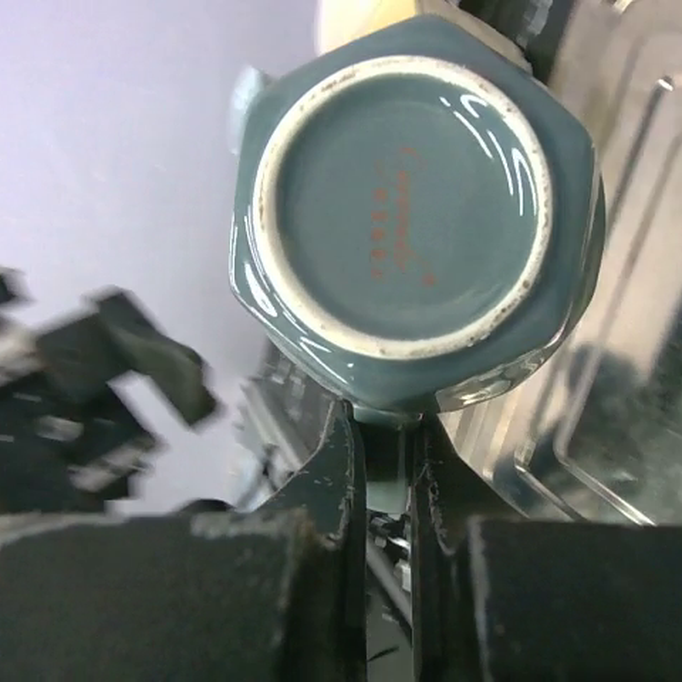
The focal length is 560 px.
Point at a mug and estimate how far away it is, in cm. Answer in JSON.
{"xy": [419, 213], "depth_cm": 8.4}
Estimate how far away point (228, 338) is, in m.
0.74
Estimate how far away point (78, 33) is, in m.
0.55
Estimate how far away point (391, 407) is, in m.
0.09
